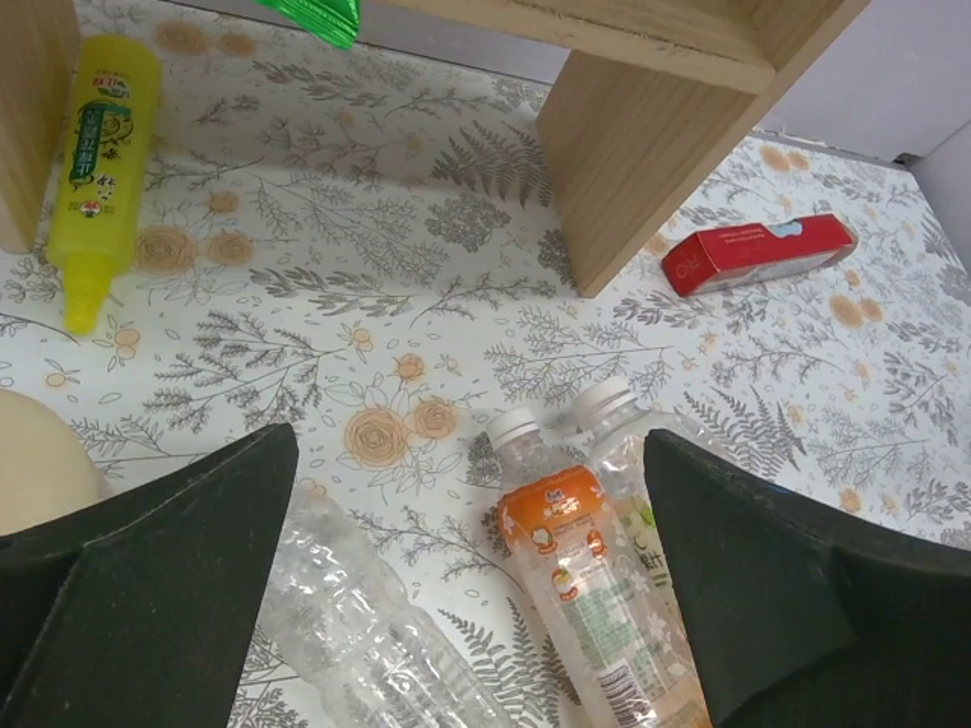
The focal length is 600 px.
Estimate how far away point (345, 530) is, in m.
0.340
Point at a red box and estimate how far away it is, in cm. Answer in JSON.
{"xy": [719, 258], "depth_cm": 48.6}
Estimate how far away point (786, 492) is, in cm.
10.2
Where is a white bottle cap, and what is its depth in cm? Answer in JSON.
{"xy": [513, 423], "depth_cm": 35.8}
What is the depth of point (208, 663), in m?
0.103
